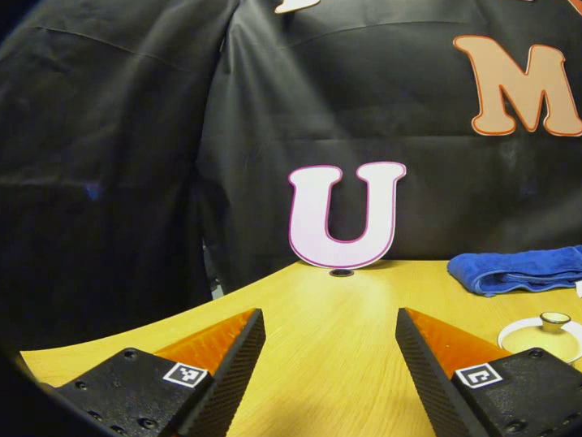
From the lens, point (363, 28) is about 52.5 cm away.
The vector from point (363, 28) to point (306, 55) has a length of 19.9 cm.
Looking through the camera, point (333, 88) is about 62.7 cm away.
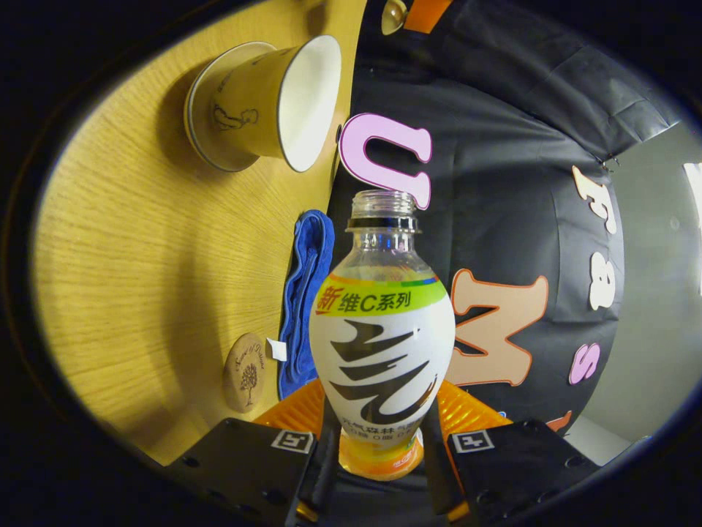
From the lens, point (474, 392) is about 46.3 cm away.
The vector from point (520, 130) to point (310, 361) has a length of 105.5 cm.
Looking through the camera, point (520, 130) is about 58.4 cm away.
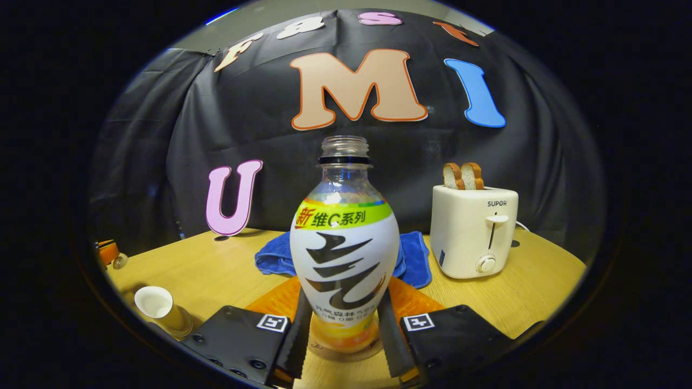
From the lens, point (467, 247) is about 19.8 cm away.
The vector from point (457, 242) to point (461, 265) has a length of 4.3 cm.
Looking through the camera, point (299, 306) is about 8.2 cm away.
